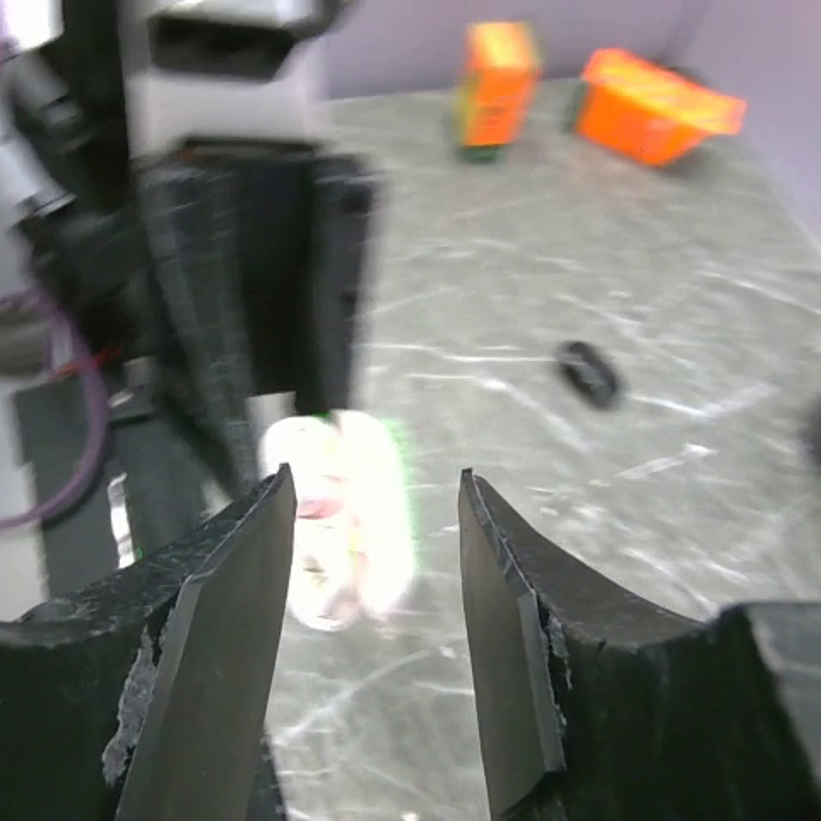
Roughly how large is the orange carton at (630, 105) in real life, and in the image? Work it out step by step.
Actual span ≈ 14.7 cm
Edges: (582, 85), (705, 137)
Apparent span = √((705 − 582)² + (137 − 85)²) = 134 px
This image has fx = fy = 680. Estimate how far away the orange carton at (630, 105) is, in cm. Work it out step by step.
Depth = focal length × actual span / apparent span = 680 × 14.7 / 134 = 74.6 cm
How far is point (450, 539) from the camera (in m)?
0.52
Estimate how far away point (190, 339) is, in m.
0.21
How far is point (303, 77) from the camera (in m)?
0.21
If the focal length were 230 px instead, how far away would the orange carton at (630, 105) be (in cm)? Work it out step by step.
Depth = focal length × actual span / apparent span = 230 × 14.7 / 134 = 25.2 cm
